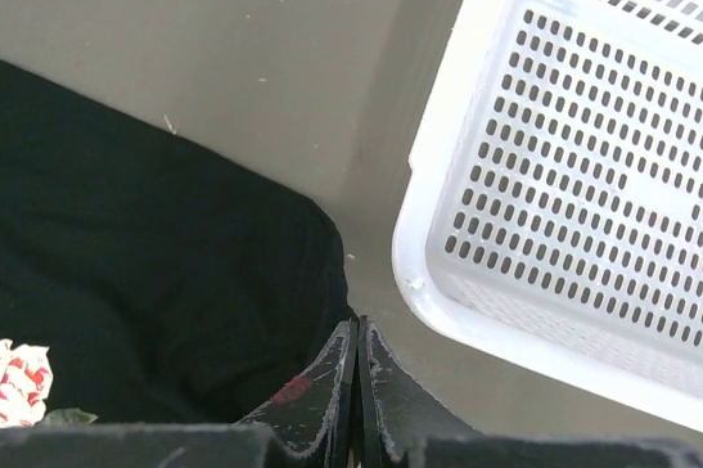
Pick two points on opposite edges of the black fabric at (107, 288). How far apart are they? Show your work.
Real size ≈ 16.5 cm
Opposite edges: (57, 407), (173, 136)
Apparent size = √((173 - 57)² + (407 - 136)²) = 295 px
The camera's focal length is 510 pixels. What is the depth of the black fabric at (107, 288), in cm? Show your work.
Distance from the camera = focal length × real size / apparent size = 510 × 16.5 / 295 = 28.5 cm
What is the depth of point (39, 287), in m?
0.28
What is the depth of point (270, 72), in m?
0.30
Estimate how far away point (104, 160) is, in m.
0.28
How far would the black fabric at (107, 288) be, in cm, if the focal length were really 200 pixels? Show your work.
Distance from the camera = focal length × real size / apparent size = 200 × 16.5 / 295 = 11.2 cm
